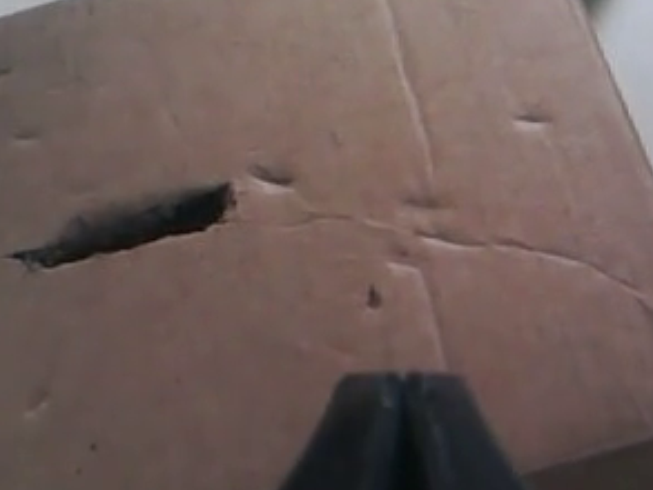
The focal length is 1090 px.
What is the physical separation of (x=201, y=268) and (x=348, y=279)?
0.098ft

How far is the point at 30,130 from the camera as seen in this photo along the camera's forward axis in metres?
0.242

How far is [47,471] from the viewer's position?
0.679 feet

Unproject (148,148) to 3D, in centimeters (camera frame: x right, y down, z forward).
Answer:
(-3.7, -2.1, 23.3)

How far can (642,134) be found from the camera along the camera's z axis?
0.328 meters

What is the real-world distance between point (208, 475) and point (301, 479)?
0.363ft

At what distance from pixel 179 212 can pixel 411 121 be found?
2.00 inches

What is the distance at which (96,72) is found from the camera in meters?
0.245

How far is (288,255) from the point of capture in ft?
0.707

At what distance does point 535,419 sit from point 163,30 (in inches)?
4.74

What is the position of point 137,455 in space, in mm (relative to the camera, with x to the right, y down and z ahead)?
(-34, 38, 205)

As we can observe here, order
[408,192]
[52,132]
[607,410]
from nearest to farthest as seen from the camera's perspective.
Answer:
1. [607,410]
2. [408,192]
3. [52,132]

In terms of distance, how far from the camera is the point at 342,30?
0.774ft

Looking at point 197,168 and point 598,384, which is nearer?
point 598,384

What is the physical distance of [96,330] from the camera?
217 mm

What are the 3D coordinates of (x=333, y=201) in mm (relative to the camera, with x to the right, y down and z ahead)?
(1, -9, 218)

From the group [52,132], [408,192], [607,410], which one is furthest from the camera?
[52,132]

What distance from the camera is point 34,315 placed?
0.727ft

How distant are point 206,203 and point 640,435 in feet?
0.316

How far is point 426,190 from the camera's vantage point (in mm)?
215

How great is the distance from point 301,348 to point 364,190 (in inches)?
1.35

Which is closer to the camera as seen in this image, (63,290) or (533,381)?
(533,381)

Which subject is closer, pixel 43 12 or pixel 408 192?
pixel 408 192
